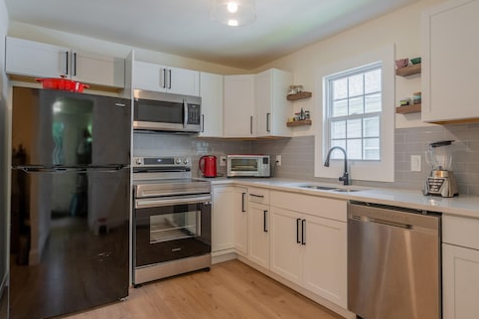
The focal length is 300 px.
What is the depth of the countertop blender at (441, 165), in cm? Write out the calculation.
Opposite edges: (442, 140), (442, 197)
True span ≈ 39.6 cm
Span in the image = 197 - 140 = 57 px
Depth = focal length * true span / span in the image = 300 * 39.6 / 57 = 208.4 cm
